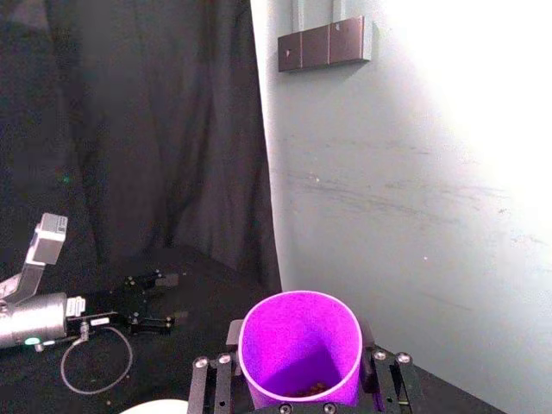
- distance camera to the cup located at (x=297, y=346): 164 mm.
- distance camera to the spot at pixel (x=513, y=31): 559 mm.
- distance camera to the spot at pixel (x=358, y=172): 831 mm.
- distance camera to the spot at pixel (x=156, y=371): 503 mm.
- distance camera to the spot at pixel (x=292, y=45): 864 mm.
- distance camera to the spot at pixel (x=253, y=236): 1011 mm.
